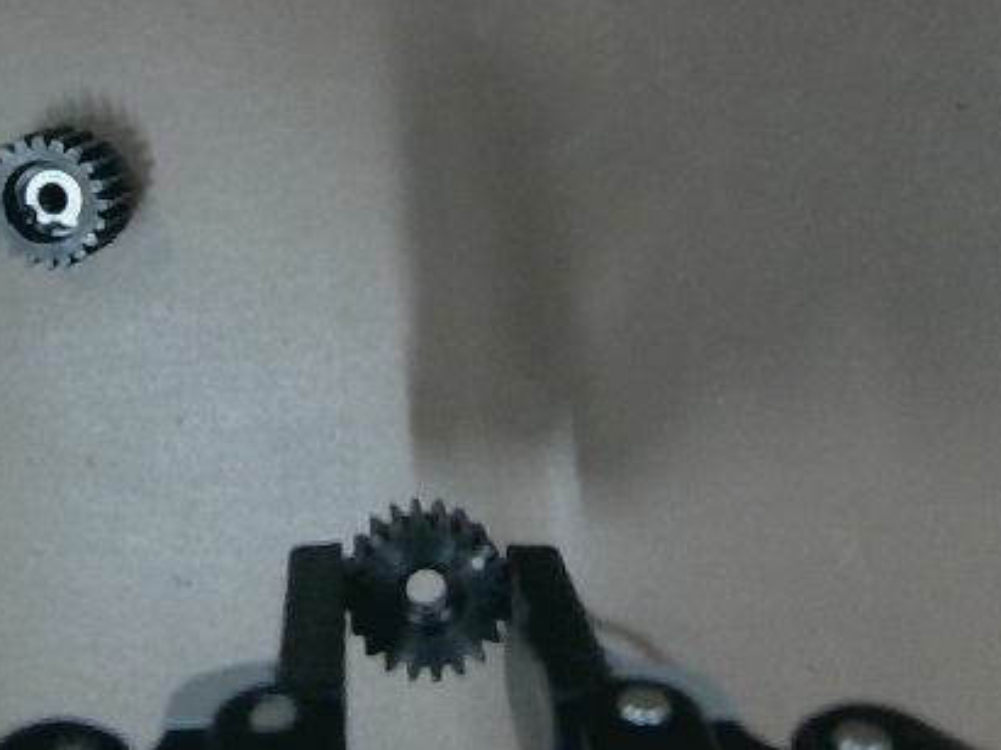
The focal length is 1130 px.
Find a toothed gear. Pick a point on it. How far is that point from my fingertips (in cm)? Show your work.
Where the fingertips would meet: at (424, 617), depth ≈ 16.0 cm
Toothed gear: at (424, 573), depth ≈ 15.8 cm
Forward = object depth − fingertip depth = 15.8 − 16.0 = -0.2 cm
Right of the fingertips ≈ 0.0 cm
Down from the fingertips ≈ -0.7 cm
Straight-line distance = √(forward² + right² + down²) = √((-0.2)² + 0.0² + (-0.7)²) = 0.7 cm
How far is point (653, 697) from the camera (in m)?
0.113
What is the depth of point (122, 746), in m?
0.108
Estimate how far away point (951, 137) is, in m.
0.162
